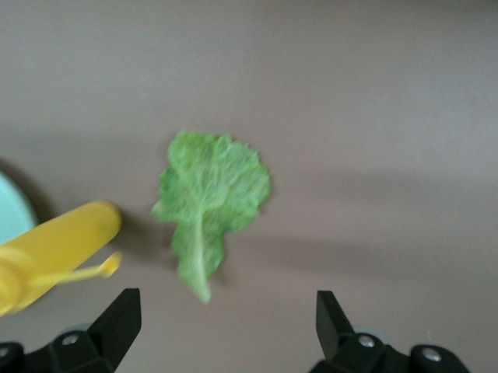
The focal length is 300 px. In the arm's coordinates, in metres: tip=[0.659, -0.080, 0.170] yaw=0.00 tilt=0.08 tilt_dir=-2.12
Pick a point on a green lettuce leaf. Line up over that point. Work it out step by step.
Green lettuce leaf: at (215, 180)
Spot straight below the gripper: (245, 216)
Gap right in the picture ≈ -0.030 m
Gap up in the picture ≈ 0.040 m
Picture right, in the arm's axes = (cos(yaw), sin(yaw)) = (cos(0.00), sin(0.00)) = (1.000, 0.000)
Picture up, in the arm's axes = (-sin(yaw), cos(yaw)) = (0.000, 1.000)
Move = gap right · picture right + gap up · picture up = -0.030 · (1.000, 0.000) + 0.040 · (0.000, 1.000) = (-0.030, 0.040) m
Goal = tip + move = (0.659, -0.080) + (-0.030, 0.040) = (0.629, -0.040) m
Length of the move = √((-0.030)² + 0.040²) = 0.050 m
Lined up already (within 0.02 m)? 0.050 ≥ 0.02, so no
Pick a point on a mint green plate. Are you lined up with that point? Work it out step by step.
Mint green plate: at (18, 217)
Spot straight below the gripper: (245, 216)
Gap right in the picture ≈ -0.251 m
Gap up in the picture ≈ -0.001 m
Picture right, in the arm's axes = (cos(yaw), sin(yaw)) = (cos(0.00), sin(0.00)) = (1.000, 0.000)
Picture up, in the arm's axes = (-sin(yaw), cos(yaw)) = (0.000, 1.000)
Move = gap right · picture right + gap up · picture up = -0.251 · (1.000, 0.000) + (-0.001) · (0.000, 1.000) = (-0.251, -0.001) m
Goal = tip + move = (0.659, -0.080) + (-0.251, -0.001) = (0.408, -0.081) m
Length of the move = √((-0.251)² + (-0.001)²) = 0.251 m
Lined up (within 0.02 m)? 0.251 ≥ 0.02, so no
